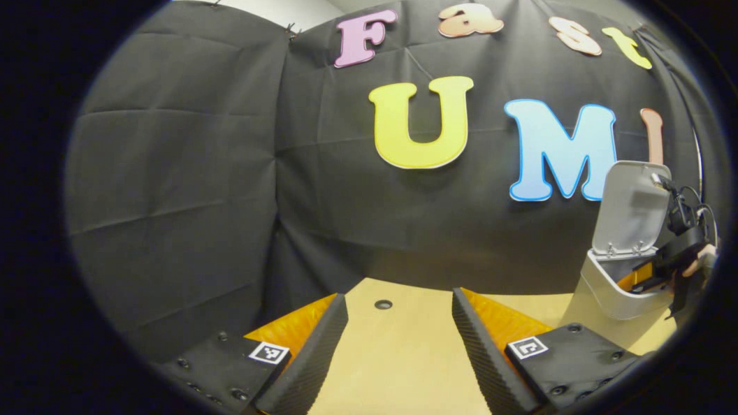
- For this image, determine the depth of the surface at [347, 207]. Report lengths in inches.
- 31.5 inches.
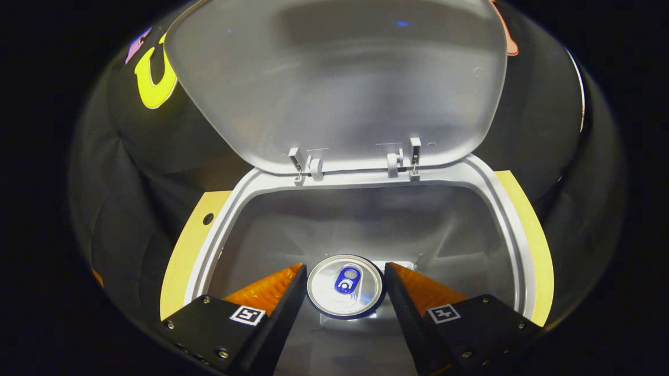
- For this image, determine the depth of the raised lid @ [339, 72]. Report lengths in inches.
- 3.0 inches.
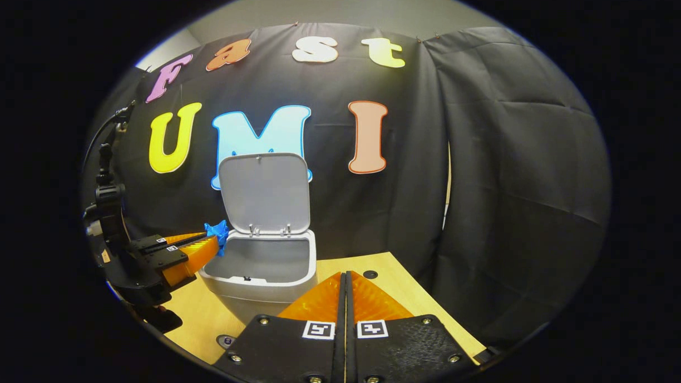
- For this image, determine the depth of the pale wooden tabletop @ [399, 292]. Report lengths in inches.
- 18.3 inches.
